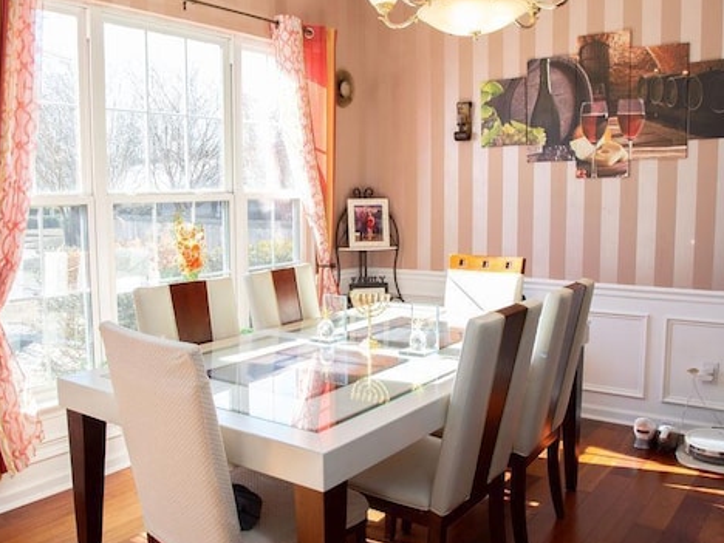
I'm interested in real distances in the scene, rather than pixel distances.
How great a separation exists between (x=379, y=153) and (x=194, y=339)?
2.58m

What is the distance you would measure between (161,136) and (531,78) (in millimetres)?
2216

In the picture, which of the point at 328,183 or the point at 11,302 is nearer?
the point at 11,302

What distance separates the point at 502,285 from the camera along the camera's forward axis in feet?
11.7

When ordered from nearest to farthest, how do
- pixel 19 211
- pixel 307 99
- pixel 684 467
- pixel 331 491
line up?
1. pixel 331 491
2. pixel 19 211
3. pixel 684 467
4. pixel 307 99

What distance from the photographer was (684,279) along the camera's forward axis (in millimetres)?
4024

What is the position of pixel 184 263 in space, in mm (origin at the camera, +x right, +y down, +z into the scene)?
(-882, -39, 3571)

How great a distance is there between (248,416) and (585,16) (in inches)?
131

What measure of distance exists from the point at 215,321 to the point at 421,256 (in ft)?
7.30

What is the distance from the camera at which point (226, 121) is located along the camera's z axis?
4085 millimetres

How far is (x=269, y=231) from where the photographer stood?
4467 mm

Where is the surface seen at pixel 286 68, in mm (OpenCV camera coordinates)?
(-445, -1202, 4254)

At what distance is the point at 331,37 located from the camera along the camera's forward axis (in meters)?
4.48

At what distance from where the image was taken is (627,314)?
4.19m

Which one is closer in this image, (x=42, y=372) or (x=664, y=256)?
(x=42, y=372)

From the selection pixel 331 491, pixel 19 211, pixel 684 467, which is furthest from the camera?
pixel 684 467

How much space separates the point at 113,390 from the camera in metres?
2.07

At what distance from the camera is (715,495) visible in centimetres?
326

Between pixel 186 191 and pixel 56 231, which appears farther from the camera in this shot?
pixel 186 191

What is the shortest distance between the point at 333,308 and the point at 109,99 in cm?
158

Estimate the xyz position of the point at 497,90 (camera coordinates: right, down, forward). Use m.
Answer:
(0.85, -1.13, 4.51)

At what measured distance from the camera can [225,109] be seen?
4.07m

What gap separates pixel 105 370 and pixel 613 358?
3.01 meters
